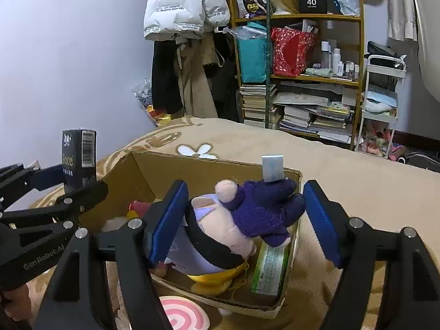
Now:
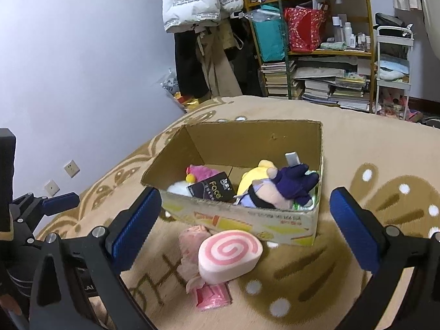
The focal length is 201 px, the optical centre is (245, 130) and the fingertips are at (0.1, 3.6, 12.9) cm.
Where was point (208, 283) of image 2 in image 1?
out of view
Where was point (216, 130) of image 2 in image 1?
[168, 163]
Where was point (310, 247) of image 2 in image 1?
[272, 320]
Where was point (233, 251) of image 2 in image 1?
[173, 323]
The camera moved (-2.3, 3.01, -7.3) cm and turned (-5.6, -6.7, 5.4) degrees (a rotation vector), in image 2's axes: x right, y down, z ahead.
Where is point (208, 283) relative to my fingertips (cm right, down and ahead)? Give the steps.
Match in image 1: out of view, so can't triangulate
Depth ≈ 19.9 cm
Right of the camera ≈ -4.7 cm
Down from the camera ≈ 19.6 cm
Offset = (right, down, depth) - fingertips = (-4.7, 19.6, 19.9) - (0.1, 3.6, 12.9) = (-4.8, 16.0, 7.0) cm
If I closed now, would that point be between the fingertips? no
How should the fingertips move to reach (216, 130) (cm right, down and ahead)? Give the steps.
Match in image 1: (168, 163)
Lens distortion: too large to triangulate
Depth ≈ 34.2 cm
Right of the camera = (x - centre x) · depth / focal length = (216 - 245) · 34.2 / 201 = -4.9 cm
Down from the camera = (y - centre y) · depth / focal length = (130 - 130) · 34.2 / 201 = 0.0 cm
Offset = (right, down, depth) - fingertips = (-4.9, 0.0, 34.2) - (0.1, 3.6, 12.9) = (-5.0, -3.6, 21.3) cm
If I closed now, would that point be between the fingertips? no
